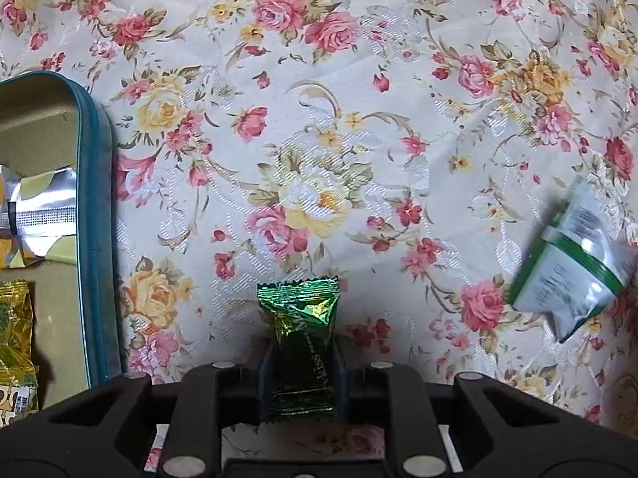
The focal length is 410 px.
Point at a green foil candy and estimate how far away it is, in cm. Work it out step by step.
Location: (300, 308)
Opposite edges: (297, 281), (310, 413)
Span in pixels = sqrt((310 - 297)^2 + (413 - 281)^2) = 133 px
Physical span ≈ 4.9 cm
Depth = focal length * physical span / span in pixels = 410 * 4.9 / 133 = 15.1 cm
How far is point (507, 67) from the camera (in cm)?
17.5
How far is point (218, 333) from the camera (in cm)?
16.3
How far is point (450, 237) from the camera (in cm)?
16.7
